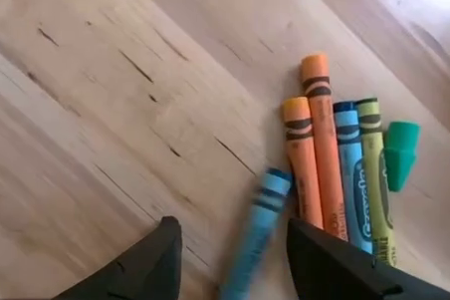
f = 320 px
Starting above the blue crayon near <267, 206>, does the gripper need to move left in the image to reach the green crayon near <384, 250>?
no

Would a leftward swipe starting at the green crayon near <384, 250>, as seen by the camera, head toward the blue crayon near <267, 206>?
yes

